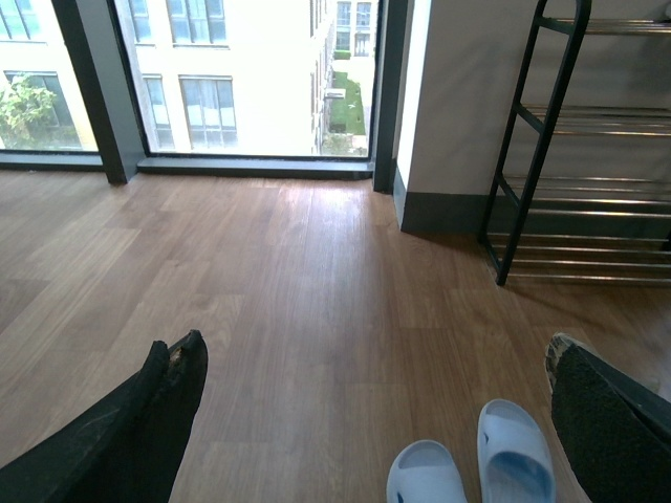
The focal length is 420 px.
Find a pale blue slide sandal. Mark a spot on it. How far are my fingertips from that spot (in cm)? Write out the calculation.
Where the fingertips would meet: at (371, 345), depth: about 10.2 cm
Pale blue slide sandal: at (423, 474), depth: about 51.7 cm
Forward = object depth - fingertip depth = 51.7 - 10.2 = 41.5 cm
Right of the fingertips: about 10.0 cm
Down from the fingertips: about 24.9 cm
Straight-line distance = sqrt(forward^2 + right^2 + down^2) = sqrt(41.5^2 + 10.0^2 + 24.9^2) = 49.4 cm
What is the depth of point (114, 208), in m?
1.246
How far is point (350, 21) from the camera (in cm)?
129.4
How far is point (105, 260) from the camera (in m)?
1.000
